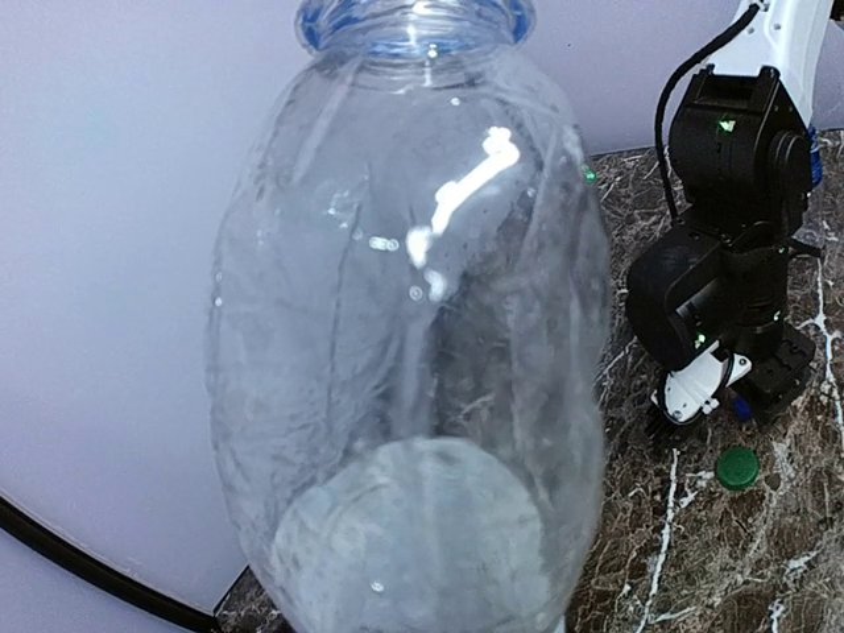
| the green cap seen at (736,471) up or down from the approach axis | Down. |
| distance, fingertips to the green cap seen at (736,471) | 36.3 cm. |
